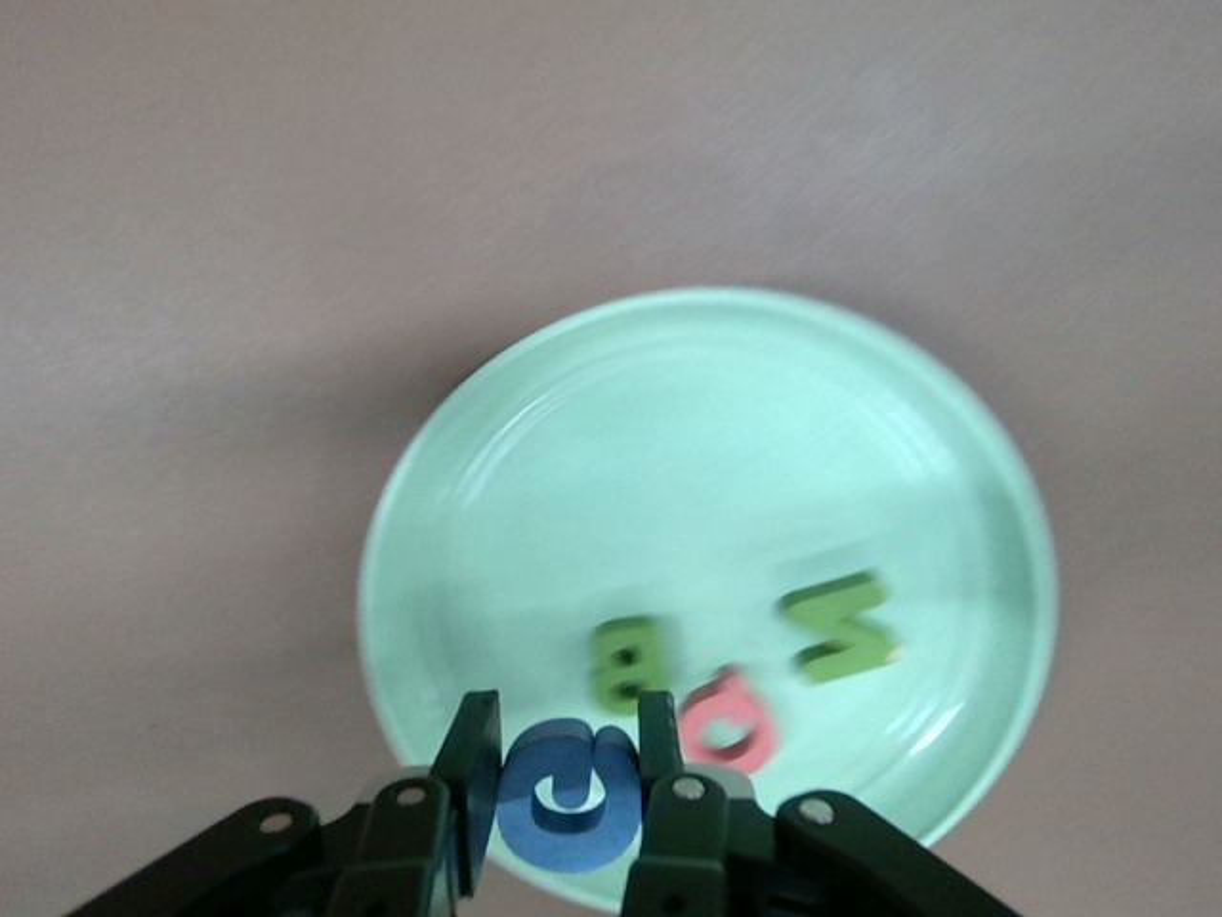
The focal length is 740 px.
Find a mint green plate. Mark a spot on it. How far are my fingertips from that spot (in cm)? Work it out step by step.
Where the fingertips would meet: at (566, 730), depth ~ 16.4 cm
Mint green plate: at (680, 457), depth ~ 22.4 cm
Ahead = object depth - fingertip depth = 22.4 - 16.4 = 6.0 cm
Right of the fingertips ~ 3.1 cm
Down from the fingertips ~ -6.1 cm
Total distance = sqrt(ahead**2 + right**2 + down**2) = sqrt(6.0**2 + 3.1**2 + (-6.1)**2) = 9.1 cm
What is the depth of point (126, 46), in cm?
20.9
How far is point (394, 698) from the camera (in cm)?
22.2
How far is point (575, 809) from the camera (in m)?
0.152
